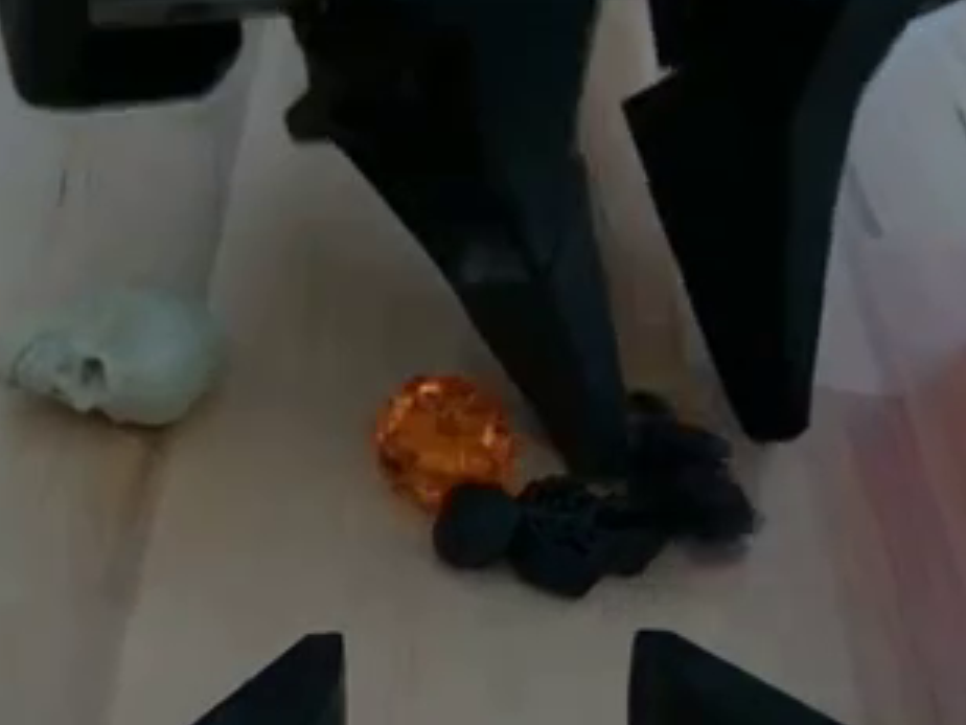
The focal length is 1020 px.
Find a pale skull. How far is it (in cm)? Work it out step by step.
Location: (120, 356)
Opposite edges: (38, 329), (210, 377)
Size in the image = √((210 − 38)² + (377 − 329)²) = 179 px
Physical size ≈ 2.7 cm
Depth = focal length × physical size / size in the image = 1020 × 2.7 / 179 = 15.4 cm
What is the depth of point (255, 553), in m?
0.158
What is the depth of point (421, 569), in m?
0.162
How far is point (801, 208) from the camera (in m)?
0.173
